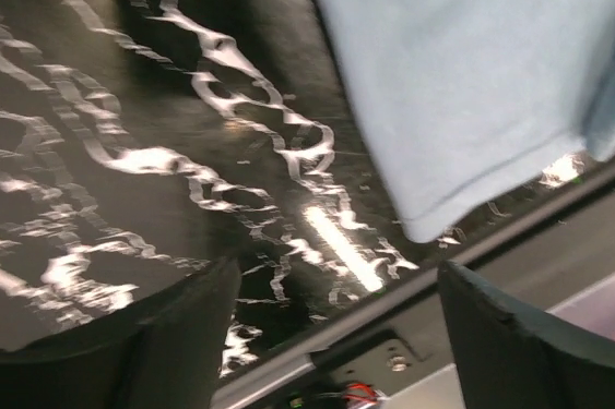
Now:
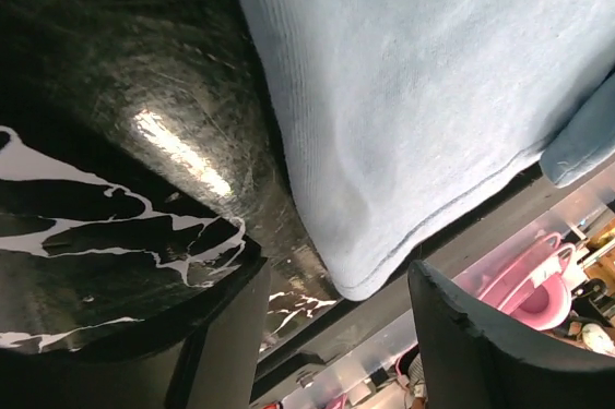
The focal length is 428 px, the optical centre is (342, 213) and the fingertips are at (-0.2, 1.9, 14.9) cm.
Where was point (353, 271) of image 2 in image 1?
[408, 201]
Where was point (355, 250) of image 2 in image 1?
[406, 180]
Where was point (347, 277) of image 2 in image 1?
[404, 207]
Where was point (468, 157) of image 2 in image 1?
[498, 121]
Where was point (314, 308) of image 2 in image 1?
[394, 264]
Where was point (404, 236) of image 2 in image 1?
[455, 187]
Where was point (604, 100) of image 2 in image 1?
out of view
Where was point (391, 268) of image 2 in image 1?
[449, 218]
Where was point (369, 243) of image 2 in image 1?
[420, 180]
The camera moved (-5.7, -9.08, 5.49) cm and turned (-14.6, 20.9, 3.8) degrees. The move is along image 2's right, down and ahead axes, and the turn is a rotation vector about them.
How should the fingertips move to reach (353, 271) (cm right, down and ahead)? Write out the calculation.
Match in image 1: (408, 201)
Lens distortion: small
Corrected for the turn = (408, 201) rotated by (14.6, -20.9, -3.8) degrees = (244, 87)
Shift in y = 87 − 271 = -184 px
Pixels from centre = 87 − 213 = -126 px
Depth = (focal length × move down − pixels from centre × move ahead) ÷ shift = (428 × (-9.08) − (-126) × 5.49) ÷ (-184) = (-3886.24 − (-691.74)) ÷ (-184) = -3194.5 ÷ (-184) = 17.4 cm
Right of the camera = (x − centre x) × depth ÷ focal length = (353 − 342) × 17.4 ÷ 428 = 0.4 cm
Down from the camera = (y − centre y) × depth ÷ focal length = (271 − 213) × 17.4 ÷ 428 = 2.4 cm
Offset = (right, down, depth) − fingertips = (0.4, 2.4, 17.4) − (-0.2, 1.9, 14.9) = (0.6, 0.5, 2.5) cm
Between the fingers? no
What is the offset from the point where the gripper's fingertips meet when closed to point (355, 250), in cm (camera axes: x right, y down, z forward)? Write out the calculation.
Match in image 1: (406, 180)
Lens distortion: small
Corrected for the turn = (406, 180) rotated by (14.6, -20.9, -3.8) degrees = (240, 64)
Shift in y = 64 − 250 = -186 px
Pixels from centre = 64 − 213 = -149 px
Depth = (focal length × move down − pixels from centre × move ahead) ÷ shift = (428 × (-9.08) − (-149) × 5.49) ÷ (-186) = (-3886.24 − (-818.01)) ÷ (-186) = -3068.23 ÷ (-186) = 16.5 cm
Right of the camera = (x − centre x) × depth ÷ focal length = (355 − 342) × 16.5 ÷ 428 = 0.5 cm
Down from the camera = (y − centre y) × depth ÷ focal length = (250 − 213) × 16.5 ÷ 428 = 1.4 cm
Offset = (right, down, depth) − fingertips = (0.5, 1.4, 16.5) − (-0.2, 1.9, 14.9) = (0.7, -0.5, 1.6) cm
Between the fingers? maybe
